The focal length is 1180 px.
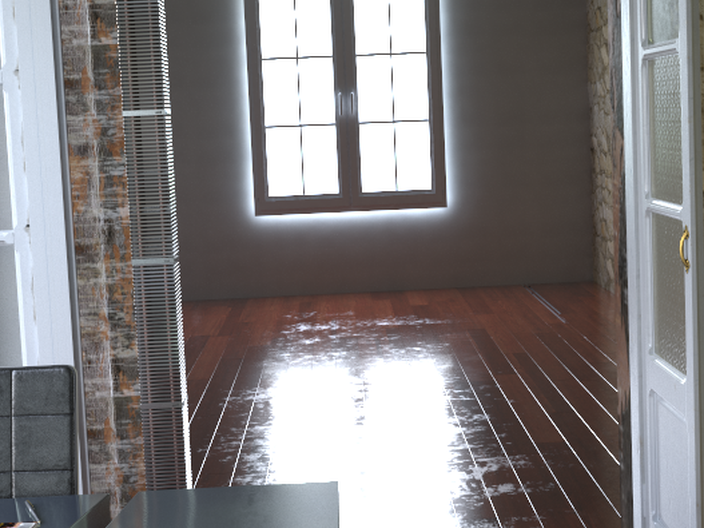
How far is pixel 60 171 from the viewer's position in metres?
3.20

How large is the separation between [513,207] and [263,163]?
210cm

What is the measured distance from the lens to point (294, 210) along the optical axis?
9.68m

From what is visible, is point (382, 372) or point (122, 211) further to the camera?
point (382, 372)

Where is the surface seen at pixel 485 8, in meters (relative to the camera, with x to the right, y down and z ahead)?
(1.10, -2.10, 9.62)

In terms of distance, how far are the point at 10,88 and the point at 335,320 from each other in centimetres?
553

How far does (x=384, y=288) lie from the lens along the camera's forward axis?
989cm

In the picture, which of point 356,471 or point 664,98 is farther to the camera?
point 356,471

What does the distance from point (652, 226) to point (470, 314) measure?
5199 mm

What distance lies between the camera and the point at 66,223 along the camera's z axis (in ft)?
10.6

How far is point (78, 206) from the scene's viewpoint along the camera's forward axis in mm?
3211

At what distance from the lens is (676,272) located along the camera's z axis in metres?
3.14

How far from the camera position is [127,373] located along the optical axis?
129 inches

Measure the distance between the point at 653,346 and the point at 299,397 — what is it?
3.09 meters

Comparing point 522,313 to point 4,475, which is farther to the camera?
point 522,313

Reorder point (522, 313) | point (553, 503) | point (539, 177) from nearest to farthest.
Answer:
point (553, 503)
point (522, 313)
point (539, 177)

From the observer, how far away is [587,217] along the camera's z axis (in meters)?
9.84

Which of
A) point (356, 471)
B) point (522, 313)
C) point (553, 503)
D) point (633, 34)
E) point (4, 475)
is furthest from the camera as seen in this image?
point (522, 313)

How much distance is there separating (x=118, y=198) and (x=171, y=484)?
0.80 meters

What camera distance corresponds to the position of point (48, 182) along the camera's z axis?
320cm

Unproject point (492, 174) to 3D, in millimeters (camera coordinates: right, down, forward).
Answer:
(1167, -745, 9786)

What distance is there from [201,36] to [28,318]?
6.67 m

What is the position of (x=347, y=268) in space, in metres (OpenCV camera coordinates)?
(-0.03, 0.03, 9.87)
